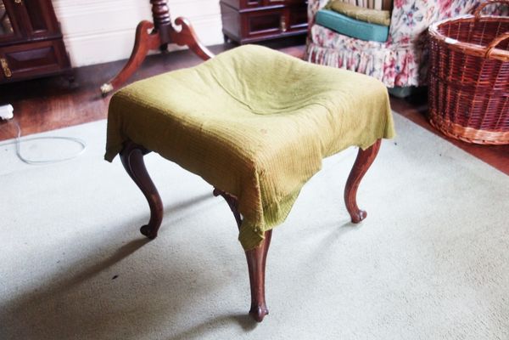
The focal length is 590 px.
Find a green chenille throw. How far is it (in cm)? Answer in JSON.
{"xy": [250, 124], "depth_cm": 123.6}
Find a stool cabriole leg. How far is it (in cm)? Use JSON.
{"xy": [253, 262], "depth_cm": 126.8}
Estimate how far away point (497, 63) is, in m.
1.788
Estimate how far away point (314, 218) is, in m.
1.657
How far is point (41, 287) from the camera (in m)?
1.469
